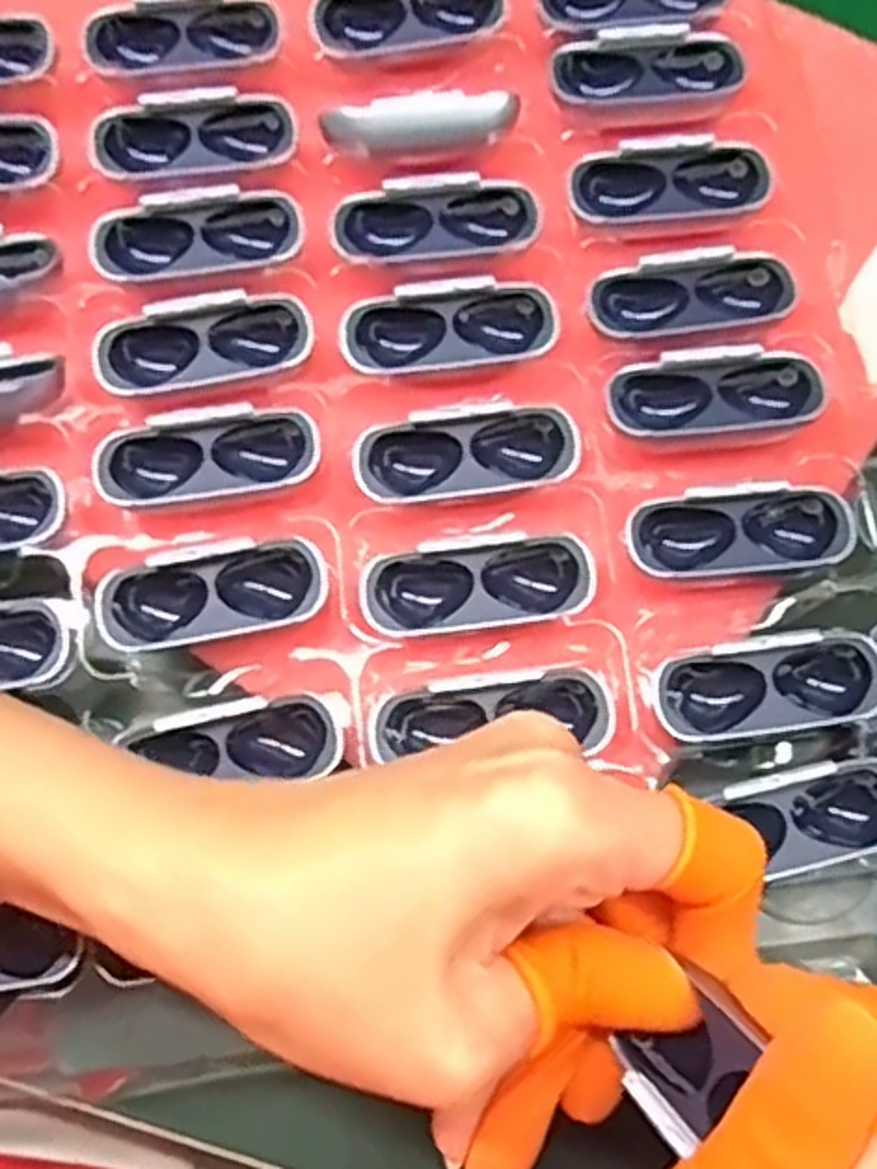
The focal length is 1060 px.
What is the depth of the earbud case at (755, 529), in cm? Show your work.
Opposite edges: (629, 546), (853, 524)
Actual size ~ 6.0 cm
Size in the image = sqrt((853 - 629)**2 + (546 - 524)**2) = 225 px
Distance = focal length * actual size / size in the image = 1060 * 6.0 / 225 = 28.3 cm
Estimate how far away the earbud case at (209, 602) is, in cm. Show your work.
Opposite edges: (93, 615), (326, 580)
Actual size ~ 6.3 cm
Size in the image = sqrt((326 - 93)**2 + (615 - 580)**2) = 236 px
Distance = focal length * actual size / size in the image = 1060 * 6.3 / 236 = 28.3 cm
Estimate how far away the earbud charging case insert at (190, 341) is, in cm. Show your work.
Opposite edges: (97, 368), (310, 324)
Actual size ~ 6.1 cm
Size in the image = sqrt((310 - 97)**2 + (368 - 324)**2) = 217 px
Distance = focal length * actual size / size in the image = 1060 * 6.1 / 217 = 29.8 cm
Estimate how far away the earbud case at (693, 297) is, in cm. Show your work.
Opposite edges: (590, 309), (794, 284)
Actual size ~ 5.9 cm
Size in the image = sqrt((794 - 590)**2 + (309 - 284)**2) = 206 px
Distance = focal length * actual size / size in the image = 1060 * 5.9 / 206 = 30.4 cm
